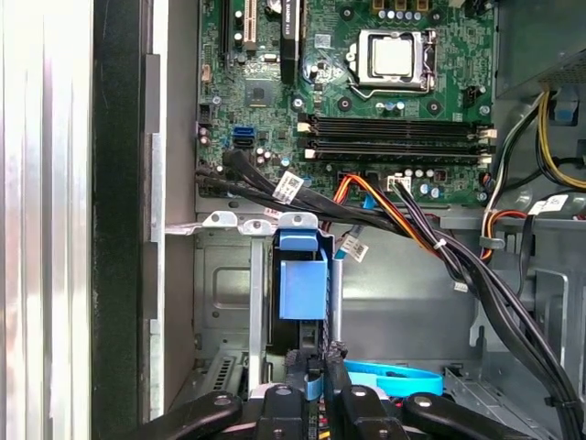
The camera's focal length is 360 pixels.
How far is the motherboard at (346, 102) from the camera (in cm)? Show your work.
Actual span ≈ 24.4 cm
Edges: (199, 102), (491, 102)
Apparent span = 491 - 199 = 292 px
Depth = focal length · actual span / apparent span = 360 · 24.4 / 292 = 30.1 cm
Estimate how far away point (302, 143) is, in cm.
28.5
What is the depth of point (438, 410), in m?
0.10
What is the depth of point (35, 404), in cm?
31.8
